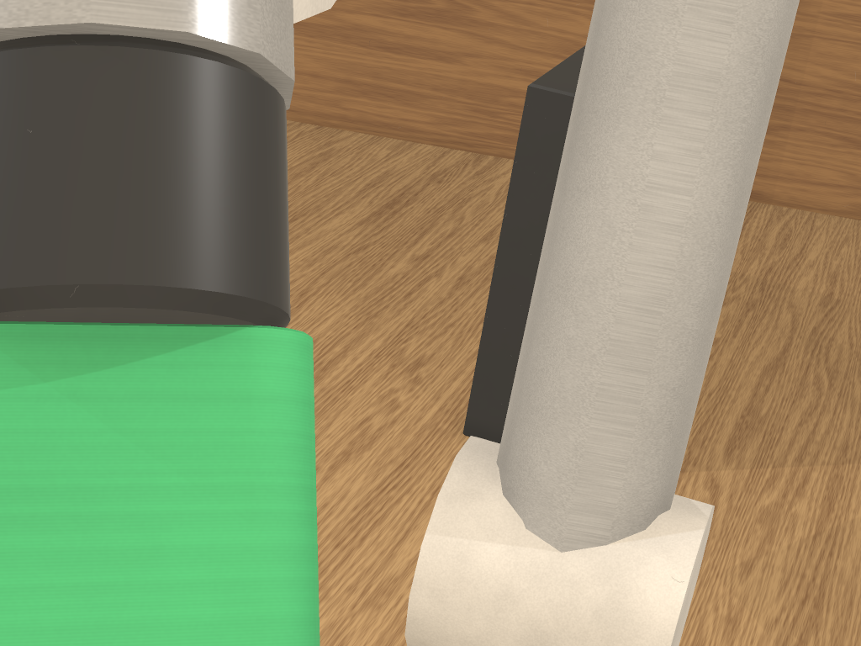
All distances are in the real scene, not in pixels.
Measured point to point, the spot at (503, 192) and the spot at (419, 521) are 161.6 centimeters apart.
From the camera's viewpoint, the farther of the spot at (419, 521) and the spot at (56, 128) is the spot at (419, 521).
Measured from the camera, the spot at (164, 557) is 26.0 centimeters away.
In this image, the depth of the spot at (239, 126) is roughly 26.7 centimeters.
